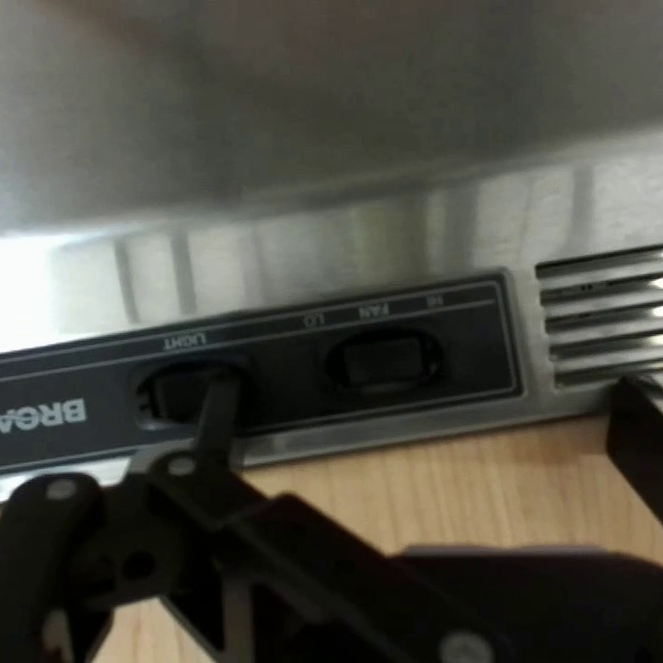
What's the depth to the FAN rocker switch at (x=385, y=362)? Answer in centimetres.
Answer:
15.8
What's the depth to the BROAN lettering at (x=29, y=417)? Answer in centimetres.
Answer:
16.6
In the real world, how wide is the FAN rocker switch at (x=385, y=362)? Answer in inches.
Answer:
0.6
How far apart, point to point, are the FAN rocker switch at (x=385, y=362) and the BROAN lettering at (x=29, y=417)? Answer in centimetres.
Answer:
8.8
